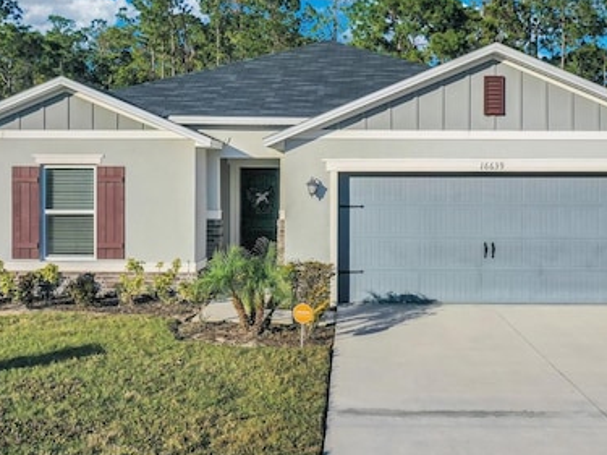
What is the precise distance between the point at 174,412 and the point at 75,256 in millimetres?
6545

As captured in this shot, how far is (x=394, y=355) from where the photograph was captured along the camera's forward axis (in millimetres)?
8025

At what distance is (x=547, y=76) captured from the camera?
36.2ft

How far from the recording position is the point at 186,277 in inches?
463

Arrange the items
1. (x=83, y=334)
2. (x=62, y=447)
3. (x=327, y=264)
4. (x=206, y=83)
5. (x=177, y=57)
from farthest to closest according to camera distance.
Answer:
(x=177, y=57), (x=206, y=83), (x=327, y=264), (x=83, y=334), (x=62, y=447)

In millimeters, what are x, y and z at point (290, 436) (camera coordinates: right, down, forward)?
(-90, 1458, 5360)

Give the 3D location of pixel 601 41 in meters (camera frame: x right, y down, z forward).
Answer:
(14.40, -9.00, 36.92)

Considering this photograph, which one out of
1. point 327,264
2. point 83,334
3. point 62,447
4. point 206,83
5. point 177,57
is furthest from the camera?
point 177,57

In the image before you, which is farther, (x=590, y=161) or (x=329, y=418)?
(x=590, y=161)

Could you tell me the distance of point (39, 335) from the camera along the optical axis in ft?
29.0

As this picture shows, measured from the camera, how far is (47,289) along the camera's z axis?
441 inches

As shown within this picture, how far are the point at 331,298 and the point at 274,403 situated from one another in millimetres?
5134

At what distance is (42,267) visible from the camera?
11455 millimetres

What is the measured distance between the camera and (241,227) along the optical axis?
48.4 feet

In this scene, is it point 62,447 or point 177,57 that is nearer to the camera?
point 62,447

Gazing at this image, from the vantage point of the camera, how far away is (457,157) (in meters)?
11.2

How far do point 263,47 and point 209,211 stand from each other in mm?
23716

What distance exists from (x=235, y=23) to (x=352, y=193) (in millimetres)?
29287

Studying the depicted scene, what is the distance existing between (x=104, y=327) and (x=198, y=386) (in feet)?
9.98

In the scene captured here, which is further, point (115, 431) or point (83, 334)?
point (83, 334)

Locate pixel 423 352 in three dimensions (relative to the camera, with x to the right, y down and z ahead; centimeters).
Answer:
(128, 133, 816)

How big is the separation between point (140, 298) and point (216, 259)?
298 cm

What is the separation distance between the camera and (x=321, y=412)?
5.99m
